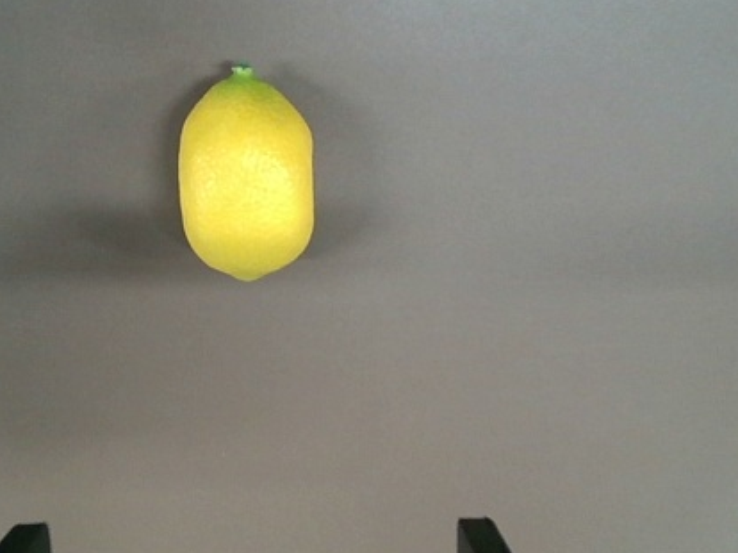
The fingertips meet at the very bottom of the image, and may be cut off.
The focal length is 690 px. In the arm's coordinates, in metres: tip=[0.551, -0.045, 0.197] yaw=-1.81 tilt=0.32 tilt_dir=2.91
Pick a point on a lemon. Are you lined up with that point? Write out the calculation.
Lemon: pixel (246, 177)
Going straight down, the gripper lands at: (272, 267)
Offset right in the image ≈ -0.008 m
Offset up in the image ≈ 0.043 m
Image right, in the arm's axes = (cos(yaw), sin(yaw)) = (cos(-1.81), sin(-1.81)) = (-0.237, -0.972)
Image up, in the arm's axes = (-sin(yaw), cos(yaw)) = (0.972, -0.237)
Move = offset right × image right + offset up × image up = -0.008 × (-0.237, -0.972) + 0.043 × (0.972, -0.237) = (0.044, -0.002) m
Goal = tip + move = (0.551, -0.045) + (0.044, -0.002) = (0.595, -0.047) m
Length of the move = √(0.044² + (-0.002)²) = 0.044 m
Lined up (within 0.02 m)? 0.044 ≥ 0.02, so no
